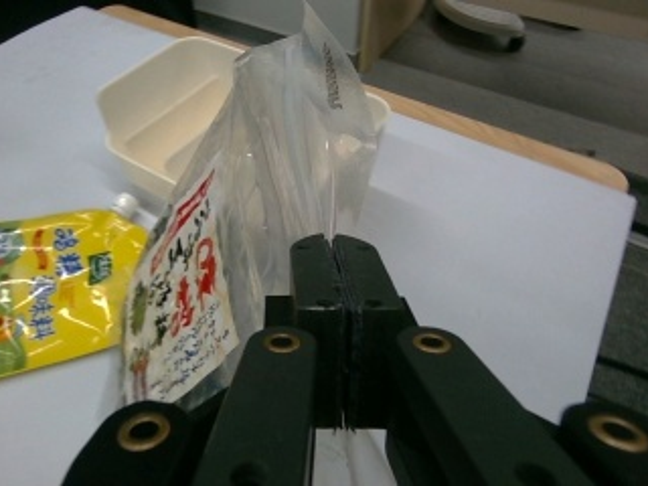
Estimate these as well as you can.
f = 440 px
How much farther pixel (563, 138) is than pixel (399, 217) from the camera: 3.4ft.
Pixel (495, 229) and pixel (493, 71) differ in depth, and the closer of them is pixel (495, 229).
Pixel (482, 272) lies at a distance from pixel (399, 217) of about 0.3ft.
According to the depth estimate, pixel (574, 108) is 5.1ft from the camera.
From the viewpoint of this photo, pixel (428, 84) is 5.4ft away.
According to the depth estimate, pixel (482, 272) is 1.2ft from the camera.
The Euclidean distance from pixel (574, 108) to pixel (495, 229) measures 4.6ft.
